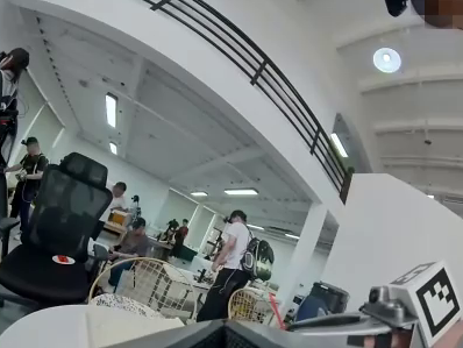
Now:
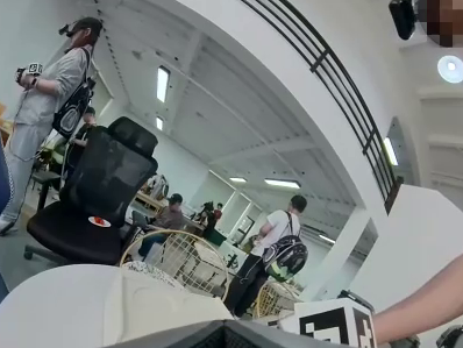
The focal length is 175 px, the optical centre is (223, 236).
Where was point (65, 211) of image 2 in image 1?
[29, 254]
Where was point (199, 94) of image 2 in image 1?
[149, 116]
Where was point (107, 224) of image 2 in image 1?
[71, 261]
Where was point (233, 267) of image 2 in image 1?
[204, 281]
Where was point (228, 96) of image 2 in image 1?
[177, 115]
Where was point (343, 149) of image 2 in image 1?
[291, 152]
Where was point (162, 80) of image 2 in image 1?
[111, 106]
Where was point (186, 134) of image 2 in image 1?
[142, 156]
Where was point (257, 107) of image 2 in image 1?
[206, 123]
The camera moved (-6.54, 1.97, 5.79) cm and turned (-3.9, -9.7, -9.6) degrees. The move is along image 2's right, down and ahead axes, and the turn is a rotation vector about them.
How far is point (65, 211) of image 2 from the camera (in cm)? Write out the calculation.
Same point in image 1: (29, 254)
Lens distortion: too large to triangulate
Estimated depth ~ 83.1 cm
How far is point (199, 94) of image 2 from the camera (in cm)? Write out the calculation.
Same point in image 1: (149, 116)
Lens distortion: too large to triangulate
Estimated depth ~ 261.0 cm
